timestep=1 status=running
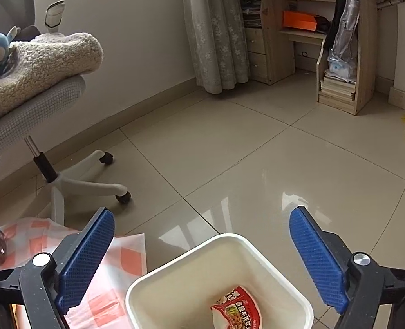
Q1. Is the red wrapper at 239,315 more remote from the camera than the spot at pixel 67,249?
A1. Yep

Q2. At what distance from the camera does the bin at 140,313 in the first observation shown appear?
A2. Approx. 338mm

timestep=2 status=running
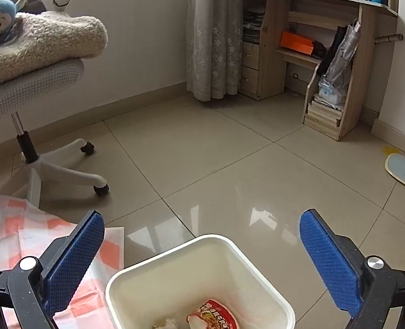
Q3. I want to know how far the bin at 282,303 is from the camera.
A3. Approx. 297mm

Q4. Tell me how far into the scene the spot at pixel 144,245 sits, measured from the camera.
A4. Approx. 695mm

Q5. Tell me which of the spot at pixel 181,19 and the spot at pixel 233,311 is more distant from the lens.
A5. The spot at pixel 181,19

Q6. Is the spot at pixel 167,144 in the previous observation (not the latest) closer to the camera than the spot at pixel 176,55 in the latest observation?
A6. Yep

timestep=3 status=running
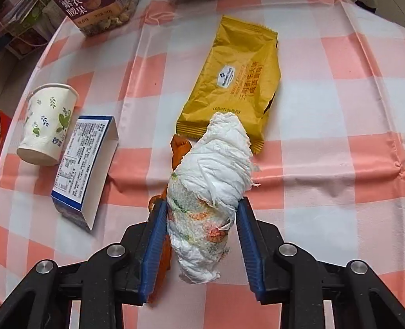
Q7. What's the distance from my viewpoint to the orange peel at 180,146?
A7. Approx. 190mm

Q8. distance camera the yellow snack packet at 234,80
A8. Approx. 206mm

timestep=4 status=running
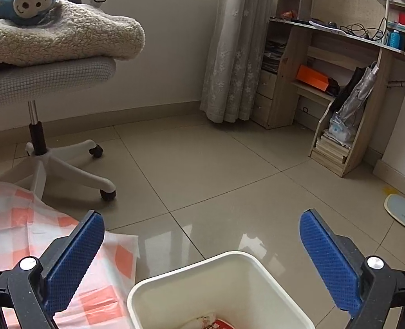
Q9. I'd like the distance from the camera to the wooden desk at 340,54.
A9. Approx. 1232mm

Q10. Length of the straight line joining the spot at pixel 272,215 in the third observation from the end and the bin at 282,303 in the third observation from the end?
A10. Approx. 502mm

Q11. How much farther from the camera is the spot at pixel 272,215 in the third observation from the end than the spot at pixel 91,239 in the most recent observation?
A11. 687mm

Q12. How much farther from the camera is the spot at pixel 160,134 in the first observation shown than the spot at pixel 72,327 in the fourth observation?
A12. 990mm

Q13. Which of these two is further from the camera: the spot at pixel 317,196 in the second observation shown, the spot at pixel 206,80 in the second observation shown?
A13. The spot at pixel 206,80 in the second observation shown

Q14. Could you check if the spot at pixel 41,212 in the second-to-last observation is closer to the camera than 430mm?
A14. Yep

